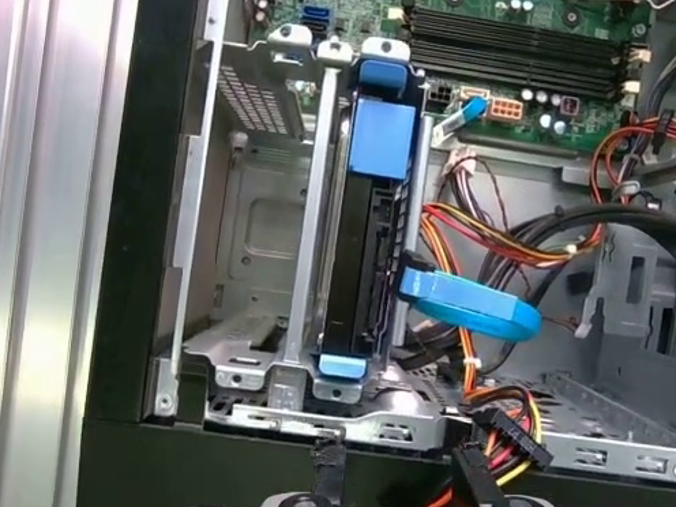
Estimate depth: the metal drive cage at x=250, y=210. I'd estimate 356 mm.
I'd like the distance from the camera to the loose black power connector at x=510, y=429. Depth: 170 mm.
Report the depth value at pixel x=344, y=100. Close to 208 mm.
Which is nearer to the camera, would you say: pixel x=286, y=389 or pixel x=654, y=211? Going with pixel x=286, y=389.
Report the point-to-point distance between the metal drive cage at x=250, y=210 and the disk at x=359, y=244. About 170 mm apart.
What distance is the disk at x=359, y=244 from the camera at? The disk at x=359, y=244 sits about 201 mm away.
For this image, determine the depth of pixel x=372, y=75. It's roughly 192 mm from the lens.
